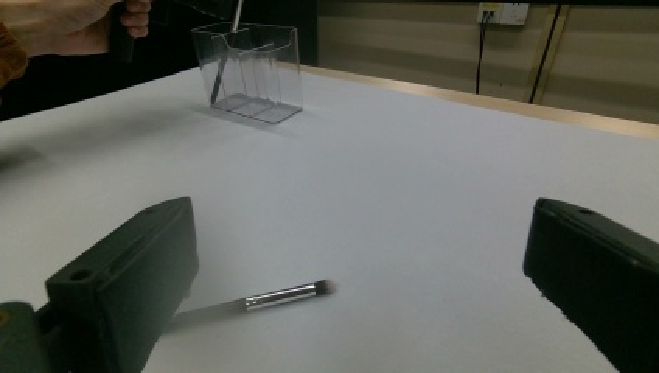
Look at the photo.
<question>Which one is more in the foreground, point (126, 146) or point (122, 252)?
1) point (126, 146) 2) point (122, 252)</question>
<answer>2)</answer>
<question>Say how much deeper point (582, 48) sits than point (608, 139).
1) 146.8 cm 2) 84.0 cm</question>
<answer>2)</answer>
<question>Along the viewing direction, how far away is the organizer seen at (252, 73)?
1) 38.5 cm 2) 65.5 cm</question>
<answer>1)</answer>
